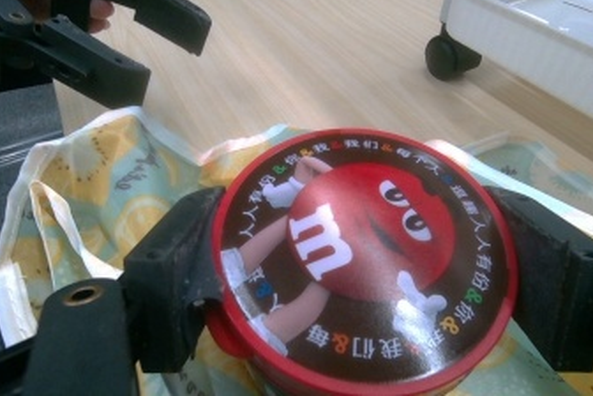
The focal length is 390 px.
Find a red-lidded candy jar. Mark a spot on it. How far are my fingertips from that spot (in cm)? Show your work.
Where the fingertips would meet: at (347, 206), depth: about 11.2 cm
Red-lidded candy jar: at (366, 258), depth: about 7.7 cm
Forward = object depth - fingertip depth = 7.7 - 11.2 = -3.5 cm
Right of the fingertips: about 0.1 cm
Down from the fingertips: about 0.8 cm
Straight-line distance = sqrt(forward^2 + right^2 + down^2) = sqrt((-3.5)^2 + 0.1^2 + 0.8^2) = 3.6 cm
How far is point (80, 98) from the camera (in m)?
0.281
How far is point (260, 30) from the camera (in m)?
0.360
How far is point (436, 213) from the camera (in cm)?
8.6
